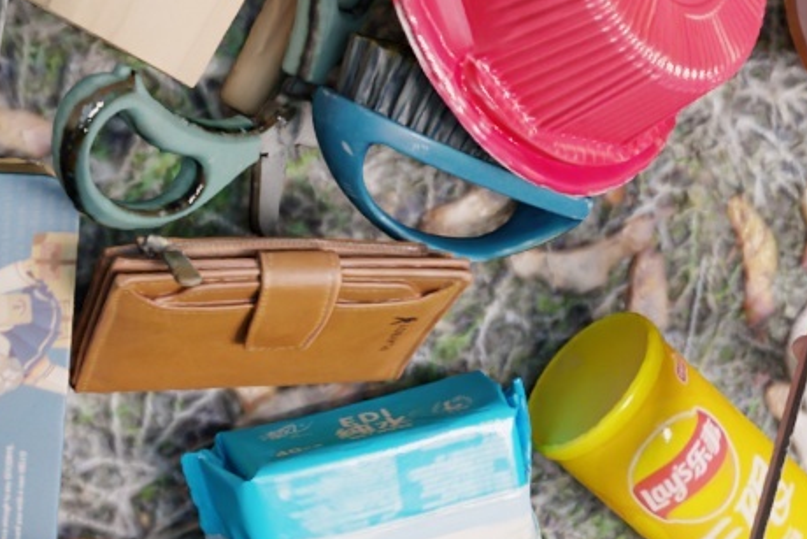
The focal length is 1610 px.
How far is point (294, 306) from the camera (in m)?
0.575
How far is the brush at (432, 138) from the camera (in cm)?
62.4
